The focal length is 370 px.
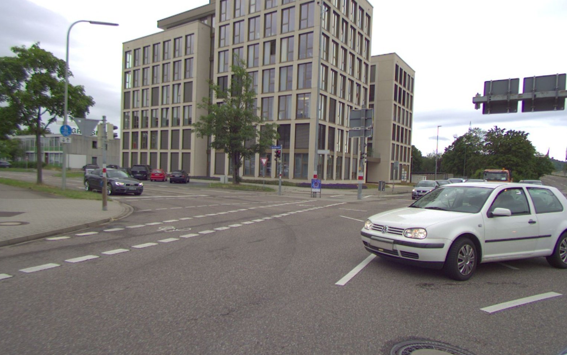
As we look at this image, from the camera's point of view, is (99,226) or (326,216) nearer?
(99,226)

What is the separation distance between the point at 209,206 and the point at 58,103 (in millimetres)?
12325

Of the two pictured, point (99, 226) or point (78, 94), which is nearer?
point (99, 226)

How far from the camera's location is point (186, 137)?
56181 mm

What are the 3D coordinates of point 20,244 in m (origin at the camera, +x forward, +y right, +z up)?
(6.77, -5.05, -1.24)

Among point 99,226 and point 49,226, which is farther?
point 99,226

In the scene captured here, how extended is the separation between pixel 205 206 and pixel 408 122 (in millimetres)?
69227

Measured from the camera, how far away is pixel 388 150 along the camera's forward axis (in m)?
68.1

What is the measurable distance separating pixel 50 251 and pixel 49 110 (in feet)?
61.8

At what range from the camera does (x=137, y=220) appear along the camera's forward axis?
10448 millimetres

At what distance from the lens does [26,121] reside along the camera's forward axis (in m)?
20.8

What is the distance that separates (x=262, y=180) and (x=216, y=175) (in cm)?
1111

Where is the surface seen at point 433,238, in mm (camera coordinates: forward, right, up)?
(5457, 2175, -845)

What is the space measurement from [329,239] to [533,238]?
3.73m

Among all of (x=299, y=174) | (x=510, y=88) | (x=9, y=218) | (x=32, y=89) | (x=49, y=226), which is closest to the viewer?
(x=49, y=226)

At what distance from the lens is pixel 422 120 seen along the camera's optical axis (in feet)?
236

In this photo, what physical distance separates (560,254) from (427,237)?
2.90 meters

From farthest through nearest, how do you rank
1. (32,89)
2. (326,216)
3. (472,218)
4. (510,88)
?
(510,88) > (32,89) > (326,216) > (472,218)

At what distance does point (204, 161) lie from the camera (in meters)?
57.1

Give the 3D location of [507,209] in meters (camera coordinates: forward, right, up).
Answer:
(6.40, 3.76, -0.53)

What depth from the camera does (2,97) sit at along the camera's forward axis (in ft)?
62.5

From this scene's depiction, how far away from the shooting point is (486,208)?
5922 mm

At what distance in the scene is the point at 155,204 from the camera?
50.0 ft
